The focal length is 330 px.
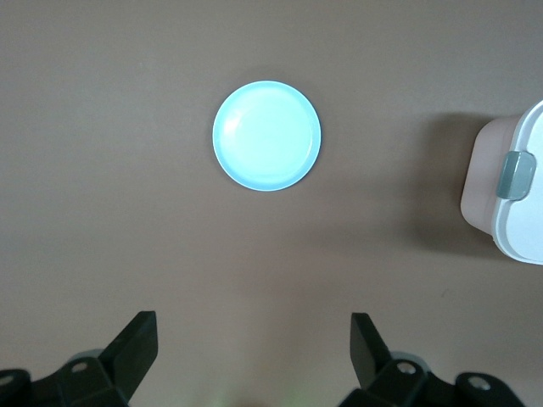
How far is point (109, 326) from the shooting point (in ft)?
2.106

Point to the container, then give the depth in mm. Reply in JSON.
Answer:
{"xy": [513, 194], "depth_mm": 443}

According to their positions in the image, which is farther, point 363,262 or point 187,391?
point 187,391

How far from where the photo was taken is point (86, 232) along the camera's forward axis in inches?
23.93

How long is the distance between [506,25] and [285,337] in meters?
0.681

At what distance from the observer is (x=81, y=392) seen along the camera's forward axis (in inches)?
3.56

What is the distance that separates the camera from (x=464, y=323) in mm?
648

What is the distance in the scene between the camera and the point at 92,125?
22.57 inches

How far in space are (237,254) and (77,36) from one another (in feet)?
1.521

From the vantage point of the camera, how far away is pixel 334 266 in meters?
0.625

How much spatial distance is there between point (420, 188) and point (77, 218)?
0.632 metres

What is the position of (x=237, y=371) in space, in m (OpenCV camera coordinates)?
(-0.073, 0.334, 0.663)

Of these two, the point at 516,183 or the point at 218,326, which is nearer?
the point at 516,183

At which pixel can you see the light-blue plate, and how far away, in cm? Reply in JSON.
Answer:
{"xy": [267, 136], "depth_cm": 57.4}

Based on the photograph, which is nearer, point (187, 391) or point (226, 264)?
point (226, 264)

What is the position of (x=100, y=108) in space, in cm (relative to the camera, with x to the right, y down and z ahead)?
(-30.2, -17.3, 56.8)

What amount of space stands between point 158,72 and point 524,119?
22.01 inches

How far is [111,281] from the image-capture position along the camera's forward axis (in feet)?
2.053

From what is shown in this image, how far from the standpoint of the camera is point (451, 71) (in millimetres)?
562
